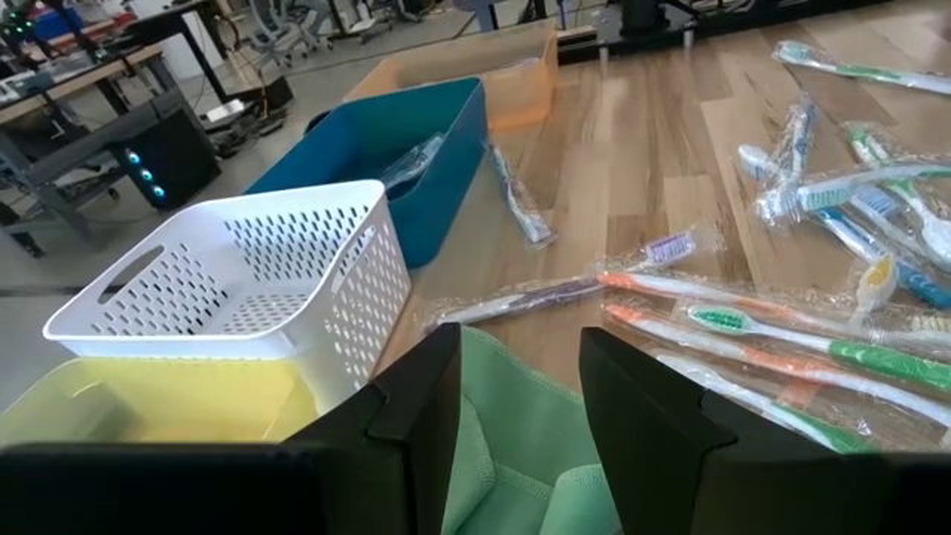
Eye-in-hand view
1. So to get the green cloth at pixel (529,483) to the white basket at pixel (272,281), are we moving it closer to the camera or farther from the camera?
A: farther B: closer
A
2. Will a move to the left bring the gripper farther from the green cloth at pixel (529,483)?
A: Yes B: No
A
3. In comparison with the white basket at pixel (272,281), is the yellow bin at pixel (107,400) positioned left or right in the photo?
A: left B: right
A
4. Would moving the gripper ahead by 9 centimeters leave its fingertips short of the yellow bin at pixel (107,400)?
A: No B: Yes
B
